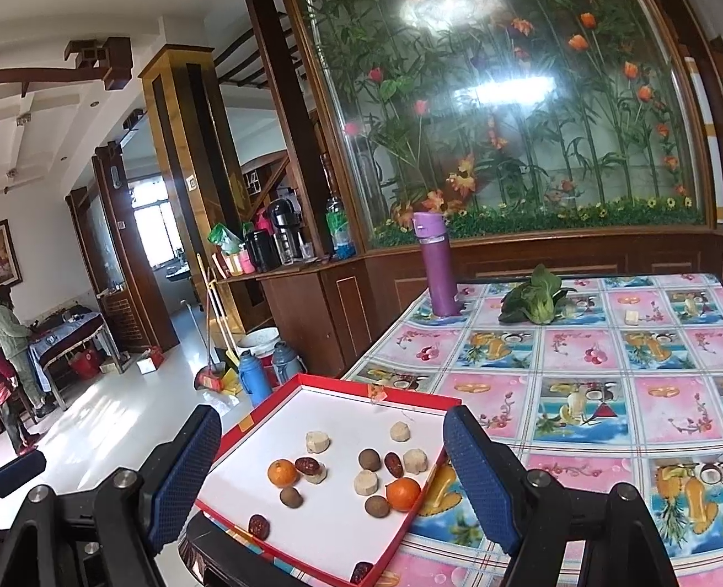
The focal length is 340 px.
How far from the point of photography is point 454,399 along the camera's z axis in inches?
15.36

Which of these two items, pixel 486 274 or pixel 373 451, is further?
pixel 486 274

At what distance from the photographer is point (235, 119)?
435.1 centimetres

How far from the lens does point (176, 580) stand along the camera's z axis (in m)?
0.747

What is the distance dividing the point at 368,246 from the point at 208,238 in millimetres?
1019

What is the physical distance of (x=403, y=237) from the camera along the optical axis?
162.5cm

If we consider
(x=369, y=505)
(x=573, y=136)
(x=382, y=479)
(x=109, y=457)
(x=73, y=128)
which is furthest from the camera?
(x=73, y=128)

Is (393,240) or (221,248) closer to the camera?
(393,240)

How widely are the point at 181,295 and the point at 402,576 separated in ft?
15.728

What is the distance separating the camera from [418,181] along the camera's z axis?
4.970 feet

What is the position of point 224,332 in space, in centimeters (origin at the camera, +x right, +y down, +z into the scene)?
(-94.4, 26.4, 219.9)

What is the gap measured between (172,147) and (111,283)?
9.173 feet

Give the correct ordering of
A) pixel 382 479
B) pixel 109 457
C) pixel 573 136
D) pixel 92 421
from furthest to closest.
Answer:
1. pixel 92 421
2. pixel 109 457
3. pixel 573 136
4. pixel 382 479

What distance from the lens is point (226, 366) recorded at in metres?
2.332

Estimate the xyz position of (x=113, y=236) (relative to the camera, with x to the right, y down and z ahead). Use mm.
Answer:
(-2688, -682, 2975)

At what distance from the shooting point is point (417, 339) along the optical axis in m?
0.631

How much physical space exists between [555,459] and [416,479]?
0.152 meters

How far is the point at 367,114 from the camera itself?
1.504 metres

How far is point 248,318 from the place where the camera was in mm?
2233

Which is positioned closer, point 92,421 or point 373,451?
point 373,451

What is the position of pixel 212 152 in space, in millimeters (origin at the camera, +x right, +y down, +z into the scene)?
(-1002, -993, 2037)

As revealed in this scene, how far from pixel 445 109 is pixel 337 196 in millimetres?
712

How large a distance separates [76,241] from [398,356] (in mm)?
5119
